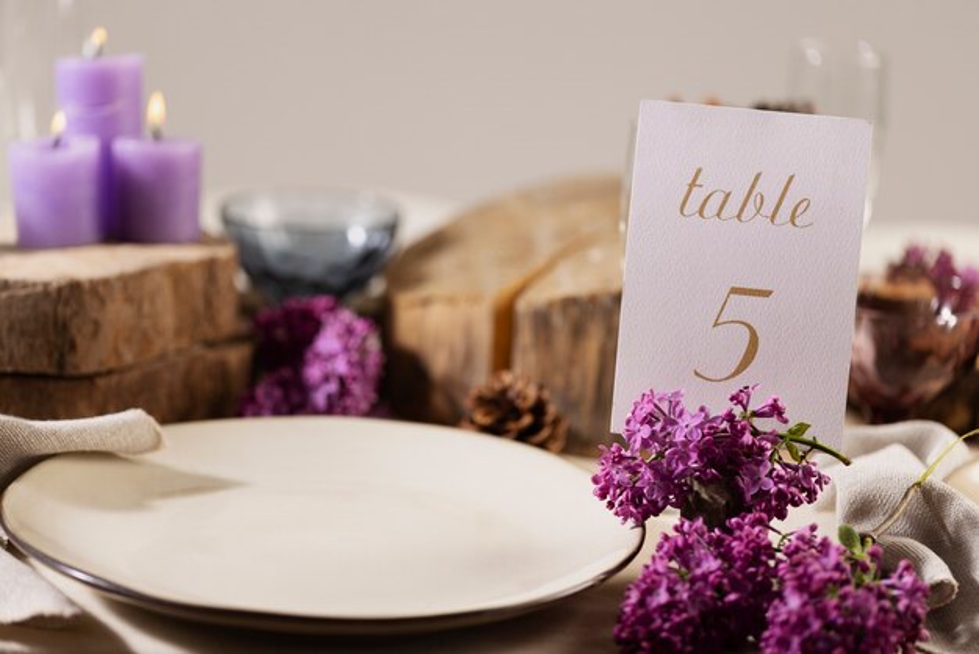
The estimated length of the gray glass bowl located at <310, 238> is 11 cm.
Between the rustic wood block located at <482, 288> and the table number card, the one closer to the camera is the table number card.
The depth of the purple lilac flower located at <702, 462> is 91 cm.
Measured end to end, the pine cone is approximately 6 cm.
Measured across, the table number card comes to 11 cm.
The table number card located at <743, 258> and the gray glass bowl located at <310, 238> are 42 cm apart.
